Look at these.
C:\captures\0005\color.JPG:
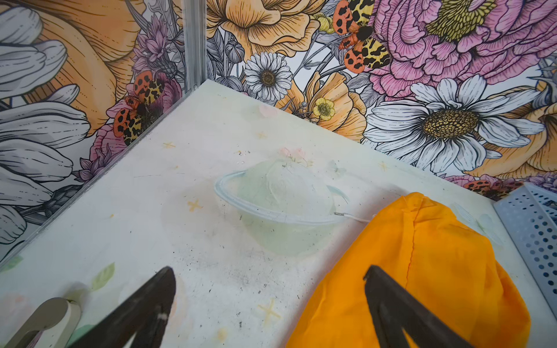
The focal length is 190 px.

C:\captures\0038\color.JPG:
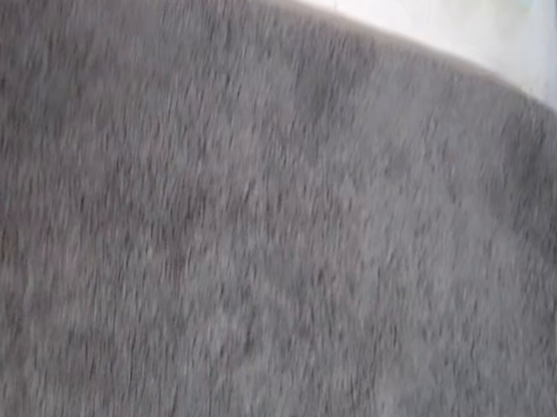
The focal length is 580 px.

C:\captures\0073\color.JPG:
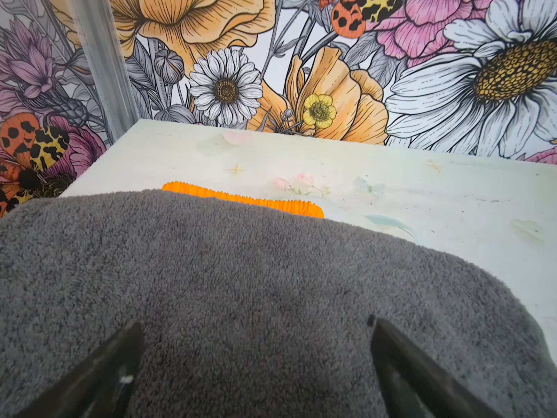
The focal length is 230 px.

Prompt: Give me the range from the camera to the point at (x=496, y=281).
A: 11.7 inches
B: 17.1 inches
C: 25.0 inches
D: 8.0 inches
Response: D

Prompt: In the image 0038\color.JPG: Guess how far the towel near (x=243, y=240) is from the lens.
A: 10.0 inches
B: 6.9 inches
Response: A

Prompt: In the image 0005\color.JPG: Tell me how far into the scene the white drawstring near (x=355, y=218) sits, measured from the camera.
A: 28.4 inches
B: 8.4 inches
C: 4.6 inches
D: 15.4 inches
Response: D

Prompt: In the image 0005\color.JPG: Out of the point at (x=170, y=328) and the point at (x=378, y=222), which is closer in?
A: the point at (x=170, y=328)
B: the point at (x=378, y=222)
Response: A

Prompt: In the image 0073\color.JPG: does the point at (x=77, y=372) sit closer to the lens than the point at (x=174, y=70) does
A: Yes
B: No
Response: A

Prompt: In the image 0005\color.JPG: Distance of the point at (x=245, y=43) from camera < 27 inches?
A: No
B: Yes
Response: B

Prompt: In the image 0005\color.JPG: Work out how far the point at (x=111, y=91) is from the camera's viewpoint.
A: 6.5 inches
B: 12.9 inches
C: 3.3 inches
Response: B

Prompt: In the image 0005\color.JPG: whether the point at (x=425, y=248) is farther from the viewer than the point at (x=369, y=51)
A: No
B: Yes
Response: A

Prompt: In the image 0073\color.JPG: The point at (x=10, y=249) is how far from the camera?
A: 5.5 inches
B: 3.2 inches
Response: A

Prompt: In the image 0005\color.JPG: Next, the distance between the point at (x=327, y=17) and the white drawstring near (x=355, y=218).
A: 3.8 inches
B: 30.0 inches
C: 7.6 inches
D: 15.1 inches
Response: D

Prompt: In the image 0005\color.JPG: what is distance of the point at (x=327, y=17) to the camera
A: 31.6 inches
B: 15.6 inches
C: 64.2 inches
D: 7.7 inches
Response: B

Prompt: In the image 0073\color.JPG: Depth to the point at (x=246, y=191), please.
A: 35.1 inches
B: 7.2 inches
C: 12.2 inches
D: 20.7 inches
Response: C

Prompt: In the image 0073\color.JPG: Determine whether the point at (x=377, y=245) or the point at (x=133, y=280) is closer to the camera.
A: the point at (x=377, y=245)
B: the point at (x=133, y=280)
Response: B

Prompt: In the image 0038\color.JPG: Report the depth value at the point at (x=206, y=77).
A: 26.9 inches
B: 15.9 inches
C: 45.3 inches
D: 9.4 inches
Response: D

